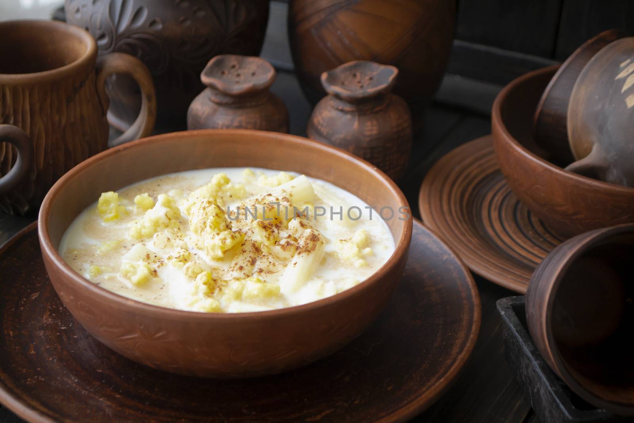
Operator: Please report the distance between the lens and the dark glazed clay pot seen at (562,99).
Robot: 22.2 inches.
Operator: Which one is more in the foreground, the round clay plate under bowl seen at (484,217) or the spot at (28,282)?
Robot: The spot at (28,282).
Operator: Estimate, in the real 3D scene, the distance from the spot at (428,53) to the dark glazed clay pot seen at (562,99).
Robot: 4.1 inches.
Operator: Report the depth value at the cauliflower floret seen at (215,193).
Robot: 20.1 inches.
